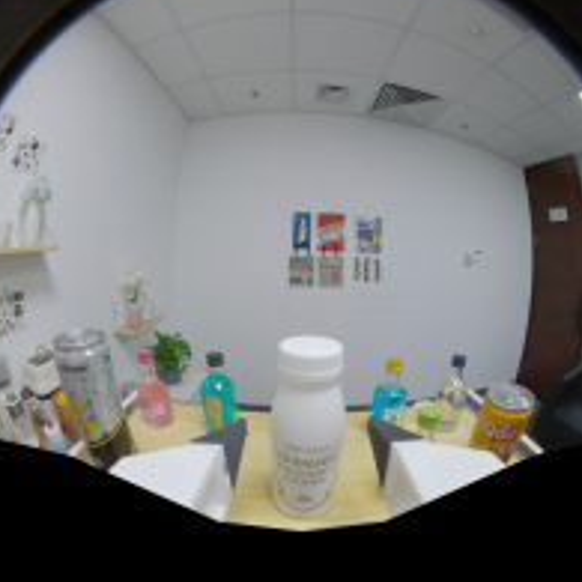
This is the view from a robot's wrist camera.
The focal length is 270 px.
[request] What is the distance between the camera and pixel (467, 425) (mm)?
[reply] ~249 millimetres.
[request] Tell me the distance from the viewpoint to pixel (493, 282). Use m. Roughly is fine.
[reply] ~1.92 metres.
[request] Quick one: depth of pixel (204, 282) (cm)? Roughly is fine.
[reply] ~198 centimetres.
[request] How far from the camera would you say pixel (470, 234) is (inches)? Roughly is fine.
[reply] ~74 inches.
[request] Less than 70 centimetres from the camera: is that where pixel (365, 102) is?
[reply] No.
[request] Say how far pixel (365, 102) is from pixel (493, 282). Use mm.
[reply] ~1964 millimetres.
